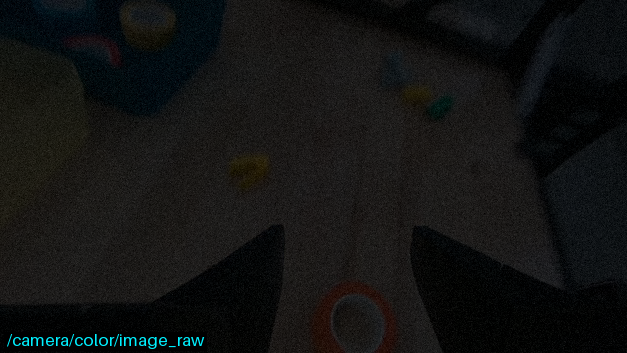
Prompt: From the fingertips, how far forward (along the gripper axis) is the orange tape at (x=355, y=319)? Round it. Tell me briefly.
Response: Something like 11 centimeters.

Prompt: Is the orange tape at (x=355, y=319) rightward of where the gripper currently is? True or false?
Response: true

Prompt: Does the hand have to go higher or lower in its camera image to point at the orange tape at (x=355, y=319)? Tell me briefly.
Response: Down from the camera's view.

